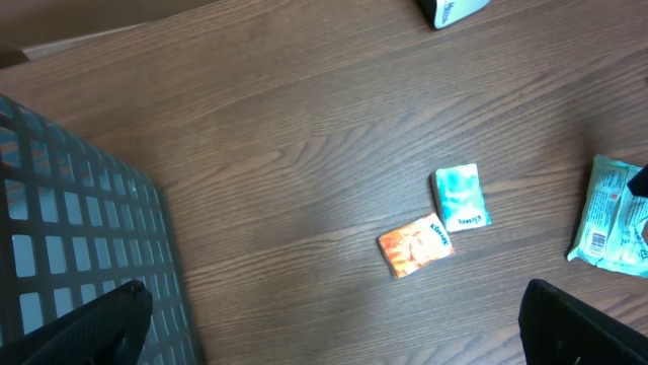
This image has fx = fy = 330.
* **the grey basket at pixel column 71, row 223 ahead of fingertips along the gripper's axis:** 0.13 metres
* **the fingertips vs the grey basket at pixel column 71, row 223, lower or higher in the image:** lower
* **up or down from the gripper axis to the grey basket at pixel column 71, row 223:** down
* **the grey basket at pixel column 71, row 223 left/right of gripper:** left
